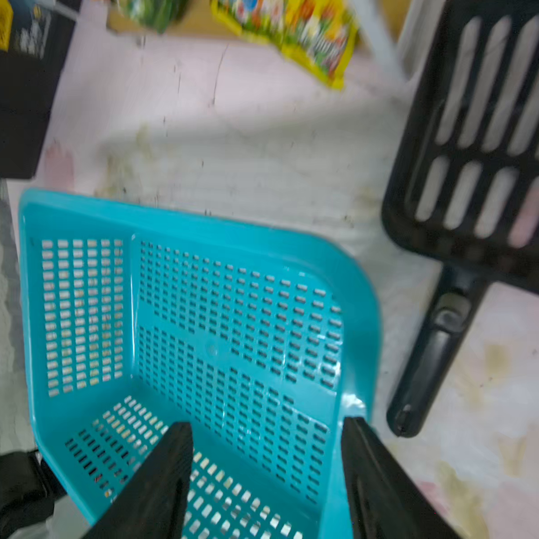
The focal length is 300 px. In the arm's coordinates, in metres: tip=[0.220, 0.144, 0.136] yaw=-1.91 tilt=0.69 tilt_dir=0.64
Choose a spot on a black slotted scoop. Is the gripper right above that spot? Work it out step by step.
Black slotted scoop: at (537, 139)
Where the gripper would land: (378, 328)
Gap right in the image ≈ 0.073 m
Gap up in the image ≈ 0.102 m
Image right, in the arm's axes = (cos(yaw), sin(yaw)) = (cos(-1.91), sin(-1.91)) = (-0.333, -0.943)
Image up, in the arm's axes = (-sin(yaw), cos(yaw)) = (0.943, -0.333)
Move = gap right * image right + gap up * image up = 0.073 * (-0.333, -0.943) + 0.102 * (0.943, -0.333) = (0.072, -0.103) m
New position = tip + move = (0.220, 0.144) + (0.072, -0.103) = (0.292, 0.041) m
Length of the move = sqrt(0.072^2 + (-0.103)^2) = 0.126 m
Lined up (within 0.02 m)? 0.126 >= 0.02, so no
